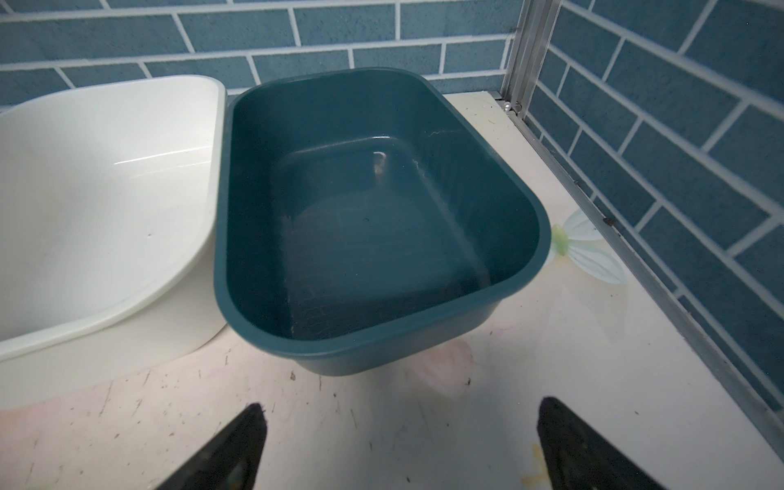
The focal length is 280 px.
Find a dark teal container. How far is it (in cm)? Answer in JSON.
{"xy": [382, 227], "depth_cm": 22.9}
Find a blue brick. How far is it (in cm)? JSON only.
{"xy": [725, 215], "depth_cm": 21.2}
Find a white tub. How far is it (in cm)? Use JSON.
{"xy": [110, 154], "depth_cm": 25.8}
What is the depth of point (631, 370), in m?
0.17
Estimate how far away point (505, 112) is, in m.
0.35
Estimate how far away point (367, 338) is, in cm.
10.9
